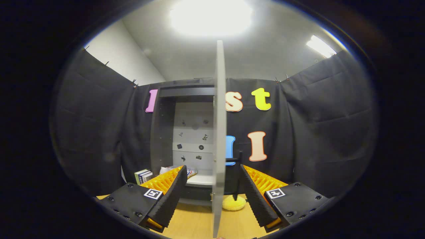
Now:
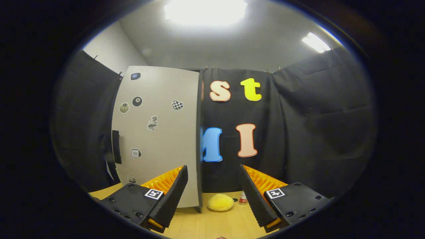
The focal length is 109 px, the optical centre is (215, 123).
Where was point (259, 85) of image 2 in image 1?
[268, 94]
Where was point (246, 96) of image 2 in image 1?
[256, 105]
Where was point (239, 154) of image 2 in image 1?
[251, 158]
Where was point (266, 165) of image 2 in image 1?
[275, 168]
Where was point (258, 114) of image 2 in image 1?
[268, 122]
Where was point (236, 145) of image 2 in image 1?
[248, 150]
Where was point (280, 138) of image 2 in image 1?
[288, 144]
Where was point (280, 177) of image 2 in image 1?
[288, 179]
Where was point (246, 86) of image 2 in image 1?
[257, 96]
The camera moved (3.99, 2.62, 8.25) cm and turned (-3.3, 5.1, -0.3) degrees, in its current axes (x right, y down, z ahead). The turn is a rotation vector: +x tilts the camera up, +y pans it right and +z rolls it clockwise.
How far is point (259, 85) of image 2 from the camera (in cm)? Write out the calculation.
In image 1: (268, 94)
Lens distortion: too large to triangulate
Estimated depth ~ 89.9 cm
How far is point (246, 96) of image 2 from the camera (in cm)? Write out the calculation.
In image 1: (256, 105)
Lens distortion: too large to triangulate
Estimated depth ~ 90.6 cm
